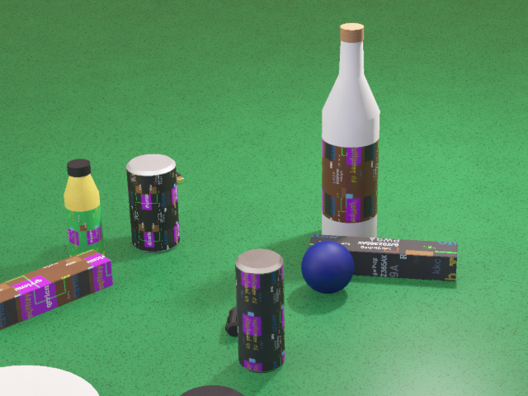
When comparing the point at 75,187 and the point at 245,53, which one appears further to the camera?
the point at 245,53

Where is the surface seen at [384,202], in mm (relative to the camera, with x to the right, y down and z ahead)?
(177, 7, 1663)

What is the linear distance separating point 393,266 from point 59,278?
1.390ft

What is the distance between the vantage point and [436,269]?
1442 millimetres

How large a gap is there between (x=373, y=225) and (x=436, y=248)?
11.4cm

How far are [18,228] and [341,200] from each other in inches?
18.36

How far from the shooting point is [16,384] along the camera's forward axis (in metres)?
1.24

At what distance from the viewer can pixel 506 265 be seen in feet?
4.87

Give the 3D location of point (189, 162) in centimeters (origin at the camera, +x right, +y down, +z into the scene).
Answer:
(-12.0, -5.8, 181.3)

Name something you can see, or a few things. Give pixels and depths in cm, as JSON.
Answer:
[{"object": "can", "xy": [153, 203], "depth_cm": 149.6}, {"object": "ball", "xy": [327, 266], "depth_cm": 138.5}]

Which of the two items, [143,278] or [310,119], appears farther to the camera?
[310,119]

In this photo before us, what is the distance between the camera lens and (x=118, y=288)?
1448 millimetres

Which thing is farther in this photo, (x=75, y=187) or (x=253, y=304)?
(x=75, y=187)

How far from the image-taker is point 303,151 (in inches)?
72.59

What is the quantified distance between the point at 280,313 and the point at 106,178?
1.976 ft

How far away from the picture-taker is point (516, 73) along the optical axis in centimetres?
217.4

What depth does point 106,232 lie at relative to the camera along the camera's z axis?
62.71 inches

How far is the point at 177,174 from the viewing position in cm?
174.1
